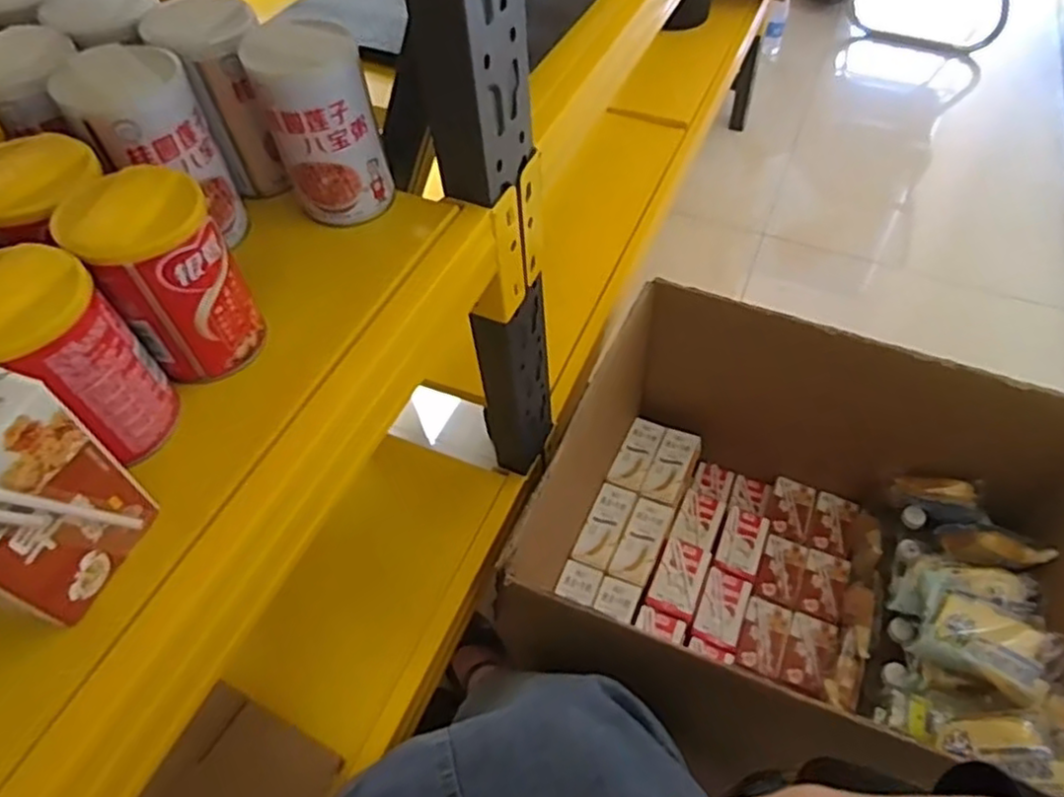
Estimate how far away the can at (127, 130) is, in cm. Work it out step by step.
Edge pixels: (73, 54), (248, 229)
Actual size ≈ 15.1 cm
Size in pixels = √((248 - 73)² + (229 - 54)²) = 247 px
Focal length ≈ 700 px
Distance from the camera = focal length × actual size / size in pixels = 700 × 15.1 / 247 = 42.8 cm
